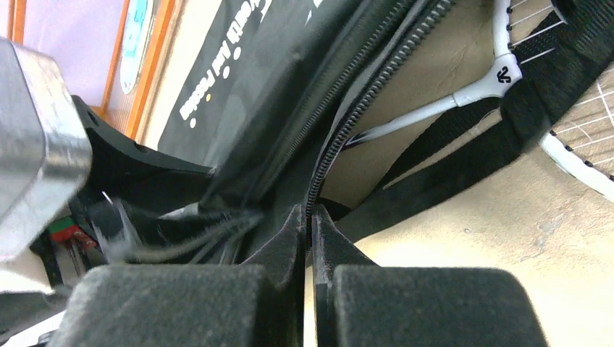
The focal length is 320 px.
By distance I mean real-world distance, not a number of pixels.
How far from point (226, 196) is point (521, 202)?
0.173 metres

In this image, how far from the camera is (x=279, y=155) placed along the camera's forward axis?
20.7 centimetres

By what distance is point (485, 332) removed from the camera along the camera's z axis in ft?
0.098

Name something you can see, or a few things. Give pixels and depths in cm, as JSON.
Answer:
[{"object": "white racket throat", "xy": [499, 76], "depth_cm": 15.2}, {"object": "black strap", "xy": [457, 168], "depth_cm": 17.4}, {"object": "orange-brown wooden rack", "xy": [156, 44], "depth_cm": 42.6}]

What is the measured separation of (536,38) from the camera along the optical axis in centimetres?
14.6

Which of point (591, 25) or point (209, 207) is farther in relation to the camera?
point (209, 207)

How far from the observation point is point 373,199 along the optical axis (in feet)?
0.684

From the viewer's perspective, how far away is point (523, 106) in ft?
0.481

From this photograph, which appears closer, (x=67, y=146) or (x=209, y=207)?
(x=67, y=146)

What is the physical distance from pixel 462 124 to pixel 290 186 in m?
0.113

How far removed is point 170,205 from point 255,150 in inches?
2.49

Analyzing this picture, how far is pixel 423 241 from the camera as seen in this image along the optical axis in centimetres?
18.9

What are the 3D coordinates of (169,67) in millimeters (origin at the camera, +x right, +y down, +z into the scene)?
(-203, -158, 443)

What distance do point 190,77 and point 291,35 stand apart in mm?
186

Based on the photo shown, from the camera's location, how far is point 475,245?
169 millimetres

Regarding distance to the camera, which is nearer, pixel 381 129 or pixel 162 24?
pixel 381 129

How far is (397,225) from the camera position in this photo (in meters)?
0.200

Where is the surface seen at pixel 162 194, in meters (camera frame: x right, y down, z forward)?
(-0.087, 0.009, 0.181)
